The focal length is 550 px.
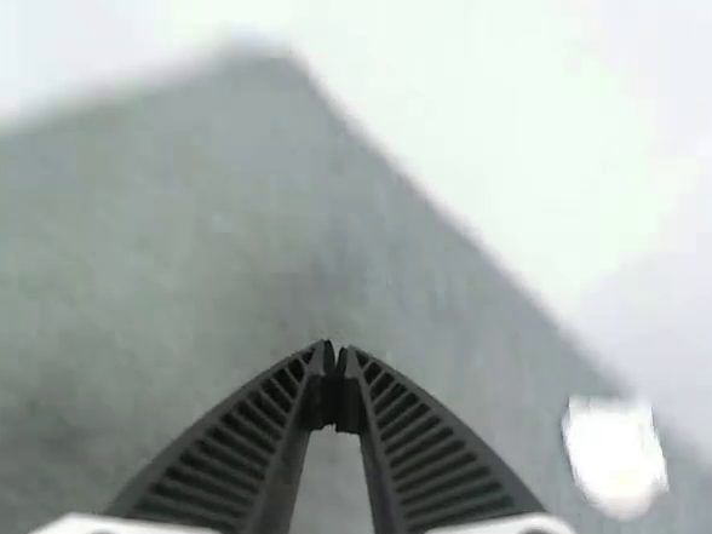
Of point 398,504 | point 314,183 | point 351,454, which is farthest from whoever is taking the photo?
point 314,183

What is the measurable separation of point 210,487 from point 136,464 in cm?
28.4

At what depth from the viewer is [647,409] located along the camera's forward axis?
0.432 meters

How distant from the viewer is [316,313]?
1.373ft

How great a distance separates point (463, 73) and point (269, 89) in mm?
203

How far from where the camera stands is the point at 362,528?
0.340 meters

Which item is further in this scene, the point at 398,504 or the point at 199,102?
the point at 199,102

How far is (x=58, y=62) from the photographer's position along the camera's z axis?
1.528 ft

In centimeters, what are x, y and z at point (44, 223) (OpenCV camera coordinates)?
(-23.5, -3.3, 41.9)

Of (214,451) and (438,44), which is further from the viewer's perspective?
(438,44)

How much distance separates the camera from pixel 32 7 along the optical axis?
42.1cm

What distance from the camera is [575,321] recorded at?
0.476 m

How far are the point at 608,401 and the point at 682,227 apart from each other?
0.143 metres

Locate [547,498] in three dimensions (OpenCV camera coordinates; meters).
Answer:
(0.131, 0.158, 0.378)

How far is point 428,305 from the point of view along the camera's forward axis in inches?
17.44

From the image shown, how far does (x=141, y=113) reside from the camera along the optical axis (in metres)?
0.499

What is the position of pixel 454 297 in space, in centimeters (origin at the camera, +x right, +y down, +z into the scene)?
(8.2, 2.5, 45.4)

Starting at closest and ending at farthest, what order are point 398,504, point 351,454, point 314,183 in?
1. point 398,504
2. point 351,454
3. point 314,183

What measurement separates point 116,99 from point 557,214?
40.4 cm

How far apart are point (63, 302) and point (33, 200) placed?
9.7cm

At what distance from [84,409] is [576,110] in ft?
1.290

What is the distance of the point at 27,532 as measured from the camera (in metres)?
0.306
